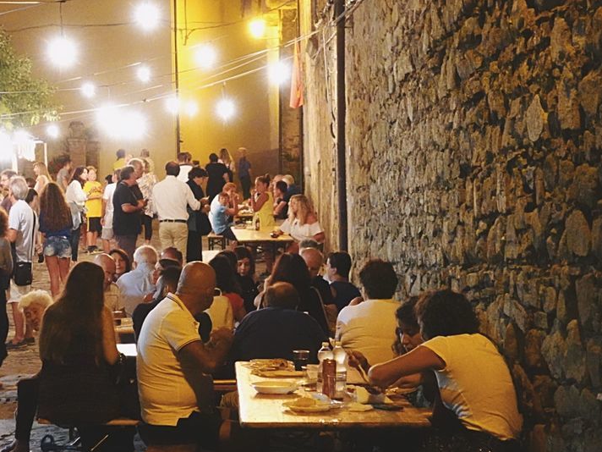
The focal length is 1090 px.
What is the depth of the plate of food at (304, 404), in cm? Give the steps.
Endpoints: (284, 404), (331, 405)
Actual size ≈ 24.1 cm
Size in pixels = √((331 - 284)² + (405 - 404)²) = 47 px
Depth = focal length · actual size / size in pixels = 1090 · 24.1 / 47 = 558.9 cm
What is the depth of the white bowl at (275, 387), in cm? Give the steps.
Endpoints: (252, 387), (298, 387)
Actual size ≈ 25.5 cm
Size in pixels = 298 - 252 = 46 px
Depth = focal length · actual size / size in pixels = 1090 · 25.5 / 46 = 604.2 cm
